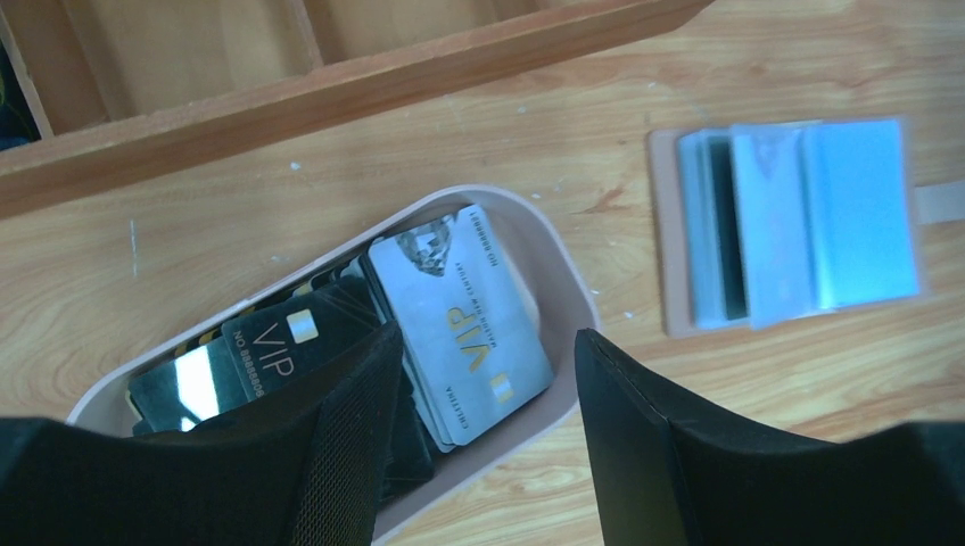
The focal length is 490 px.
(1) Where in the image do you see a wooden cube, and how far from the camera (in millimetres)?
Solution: No wooden cube in view, so I can't say.
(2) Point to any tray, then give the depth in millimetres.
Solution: (572, 279), 198 millimetres
